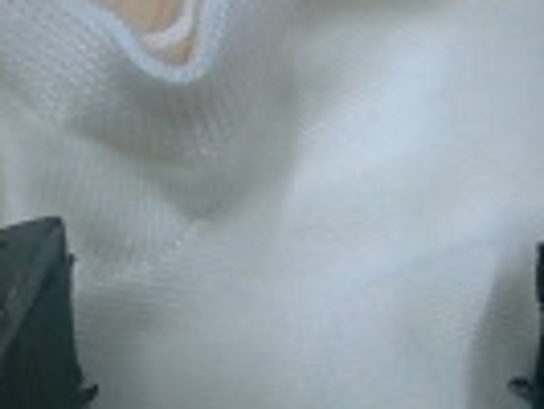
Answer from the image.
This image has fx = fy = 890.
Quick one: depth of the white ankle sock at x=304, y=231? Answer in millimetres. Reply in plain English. The camera is 104 millimetres from the white ankle sock at x=304, y=231.
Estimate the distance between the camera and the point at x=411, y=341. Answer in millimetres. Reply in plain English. Estimated at 97 millimetres.
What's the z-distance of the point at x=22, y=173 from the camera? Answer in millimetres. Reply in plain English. Its depth is about 101 millimetres.
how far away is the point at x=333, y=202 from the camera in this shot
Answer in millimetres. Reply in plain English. Somewhere near 105 millimetres.
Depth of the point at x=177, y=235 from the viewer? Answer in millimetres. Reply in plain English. About 103 millimetres from the camera.
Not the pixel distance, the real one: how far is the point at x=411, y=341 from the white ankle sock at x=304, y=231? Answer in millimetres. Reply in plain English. I'd say 18 millimetres.
